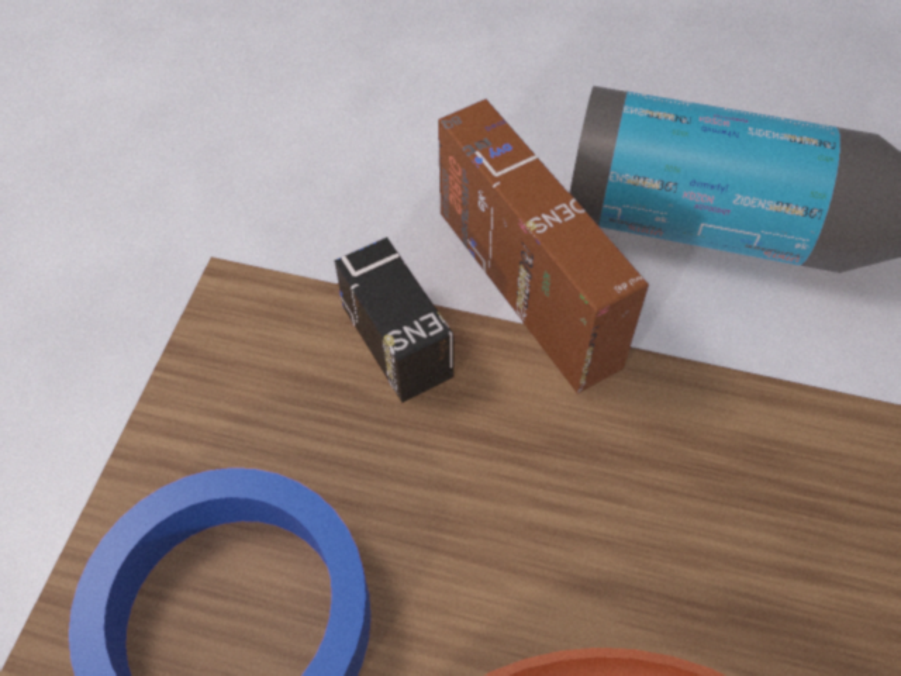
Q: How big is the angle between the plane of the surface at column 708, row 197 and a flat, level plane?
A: ~60°
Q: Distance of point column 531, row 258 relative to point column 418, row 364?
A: ~6.0 cm
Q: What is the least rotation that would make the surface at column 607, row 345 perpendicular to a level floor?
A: ~0°
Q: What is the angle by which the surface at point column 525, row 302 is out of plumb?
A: ~0°
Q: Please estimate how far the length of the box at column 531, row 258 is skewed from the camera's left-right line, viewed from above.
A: ~59°
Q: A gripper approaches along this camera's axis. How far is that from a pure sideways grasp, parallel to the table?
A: ~58°
